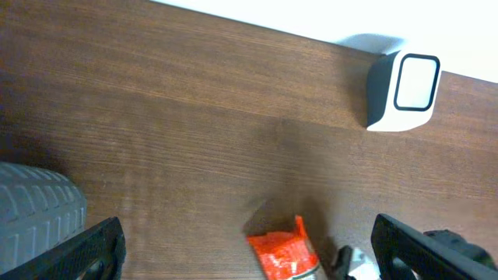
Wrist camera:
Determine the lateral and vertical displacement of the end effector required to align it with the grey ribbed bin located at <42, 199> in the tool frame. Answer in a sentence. In the gripper frame, pointing the fingers straight at the grey ribbed bin located at <42, 199> calls for a shift of 19.2 cm to the left and 7.9 cm down.
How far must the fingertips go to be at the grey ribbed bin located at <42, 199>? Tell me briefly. Around 23.6 cm to the grey ribbed bin located at <42, 199>.
